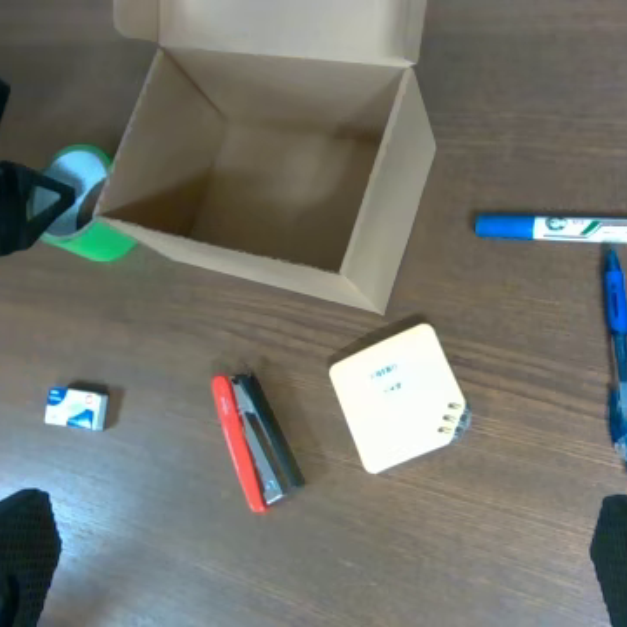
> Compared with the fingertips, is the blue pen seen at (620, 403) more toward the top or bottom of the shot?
top
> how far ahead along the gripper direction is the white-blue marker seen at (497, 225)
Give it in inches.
approximately 12.0 in
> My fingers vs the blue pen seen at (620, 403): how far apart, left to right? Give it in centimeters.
17.8 cm right
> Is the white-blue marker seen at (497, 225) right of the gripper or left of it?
right
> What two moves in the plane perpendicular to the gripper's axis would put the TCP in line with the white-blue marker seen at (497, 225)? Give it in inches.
4.5 in right / 1.4 in down
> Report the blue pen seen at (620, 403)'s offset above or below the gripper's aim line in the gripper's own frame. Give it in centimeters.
12.3 cm down
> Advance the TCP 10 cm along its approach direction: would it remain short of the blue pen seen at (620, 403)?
yep
